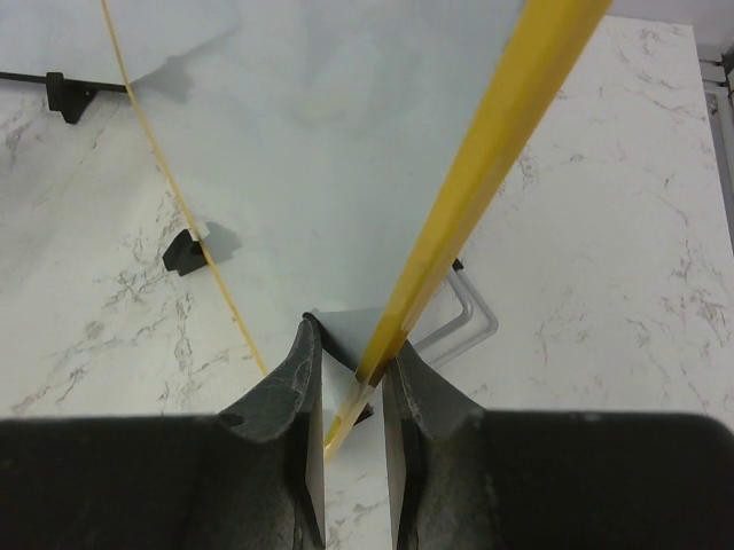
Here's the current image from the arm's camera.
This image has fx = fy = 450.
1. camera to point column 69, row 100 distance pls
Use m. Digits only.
0.380
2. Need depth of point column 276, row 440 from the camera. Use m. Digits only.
0.062
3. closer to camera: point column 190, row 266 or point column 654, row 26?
point column 190, row 266
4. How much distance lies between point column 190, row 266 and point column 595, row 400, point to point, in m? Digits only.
0.282
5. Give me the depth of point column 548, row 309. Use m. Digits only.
0.307
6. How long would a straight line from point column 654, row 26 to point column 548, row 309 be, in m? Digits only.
0.342
